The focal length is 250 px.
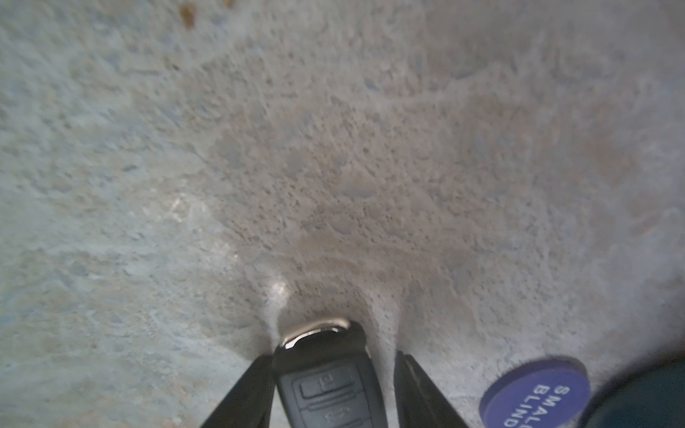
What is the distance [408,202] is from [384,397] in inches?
3.19

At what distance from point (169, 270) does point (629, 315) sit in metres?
0.163

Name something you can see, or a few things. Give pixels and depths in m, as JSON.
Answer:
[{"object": "stone-patterned desk", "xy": [337, 142], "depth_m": 0.064}, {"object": "black car key", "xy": [328, 385], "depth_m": 0.074}]

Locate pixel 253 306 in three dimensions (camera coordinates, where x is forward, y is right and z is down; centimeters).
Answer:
(7.9, -2.9, 2.8)

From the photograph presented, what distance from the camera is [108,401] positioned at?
0.296 feet

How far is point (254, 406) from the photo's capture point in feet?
0.231

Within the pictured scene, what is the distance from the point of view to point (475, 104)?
6.4 cm

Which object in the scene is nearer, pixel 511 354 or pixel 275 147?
pixel 275 147

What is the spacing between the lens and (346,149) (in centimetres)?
6.5

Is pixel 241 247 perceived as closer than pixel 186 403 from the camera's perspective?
Yes

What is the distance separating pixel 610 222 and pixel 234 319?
0.405ft

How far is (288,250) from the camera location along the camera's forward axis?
7.3 centimetres

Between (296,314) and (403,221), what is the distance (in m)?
0.045

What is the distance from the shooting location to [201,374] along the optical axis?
0.089 metres

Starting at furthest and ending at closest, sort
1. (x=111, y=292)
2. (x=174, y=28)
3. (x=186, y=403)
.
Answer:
(x=186, y=403)
(x=111, y=292)
(x=174, y=28)

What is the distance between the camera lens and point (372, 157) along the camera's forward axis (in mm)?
66

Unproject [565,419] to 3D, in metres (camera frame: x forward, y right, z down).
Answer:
(0.114, 0.102, 0.088)

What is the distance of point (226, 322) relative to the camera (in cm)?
8.1
